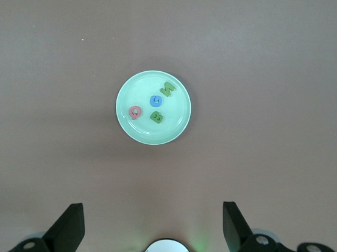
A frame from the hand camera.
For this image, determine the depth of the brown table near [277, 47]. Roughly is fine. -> 594 millimeters.
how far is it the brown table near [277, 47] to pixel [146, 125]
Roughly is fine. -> 399 millimeters.
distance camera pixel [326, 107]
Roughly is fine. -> 621 millimeters.
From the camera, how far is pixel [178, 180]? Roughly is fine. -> 691 millimeters.
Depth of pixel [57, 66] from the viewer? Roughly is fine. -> 634 millimeters.
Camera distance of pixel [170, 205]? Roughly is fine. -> 710 millimeters.
